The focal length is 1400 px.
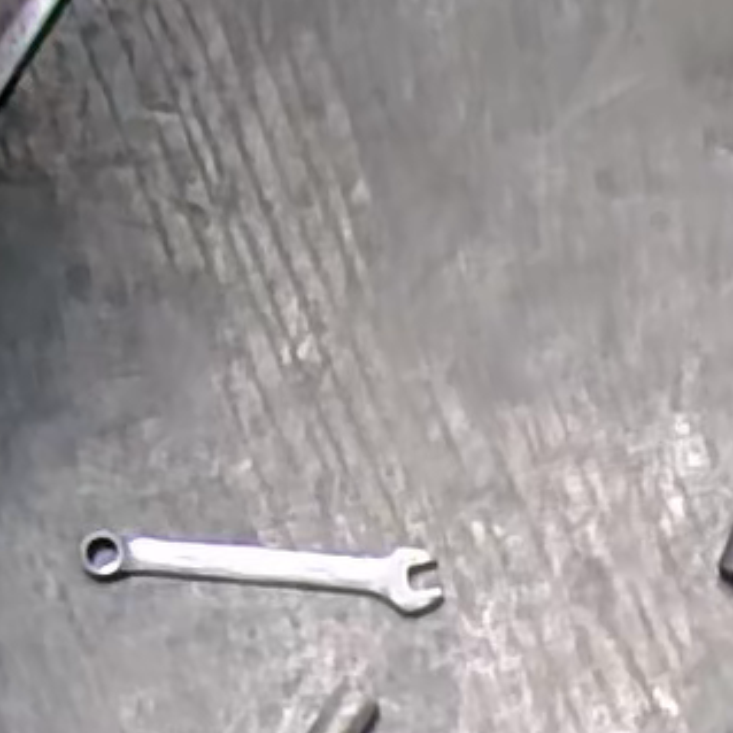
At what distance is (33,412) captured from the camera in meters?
0.604

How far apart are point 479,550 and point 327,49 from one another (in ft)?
0.753

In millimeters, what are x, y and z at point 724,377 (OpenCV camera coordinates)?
(154, 5, 609)

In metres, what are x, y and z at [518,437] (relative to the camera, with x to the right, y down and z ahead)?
(0.065, 0.031, 0.600)

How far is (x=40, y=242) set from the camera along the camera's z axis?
0.613 meters

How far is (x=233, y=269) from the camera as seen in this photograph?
612mm

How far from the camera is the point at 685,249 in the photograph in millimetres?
619

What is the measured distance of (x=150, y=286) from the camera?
61.1 cm

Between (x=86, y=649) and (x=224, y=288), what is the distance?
167 mm

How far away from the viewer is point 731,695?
0.587 meters

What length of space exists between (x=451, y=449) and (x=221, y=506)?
102 mm

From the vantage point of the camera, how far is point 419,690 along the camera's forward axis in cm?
58.5

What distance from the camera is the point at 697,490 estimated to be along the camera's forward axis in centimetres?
59.9

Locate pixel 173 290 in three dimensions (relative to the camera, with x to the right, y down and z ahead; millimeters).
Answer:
(-84, -33, 611)

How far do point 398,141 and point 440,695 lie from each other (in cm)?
24.1

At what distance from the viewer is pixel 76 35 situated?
0.631 meters

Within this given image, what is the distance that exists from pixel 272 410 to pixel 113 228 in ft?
0.345

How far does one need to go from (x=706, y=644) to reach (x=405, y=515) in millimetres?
139
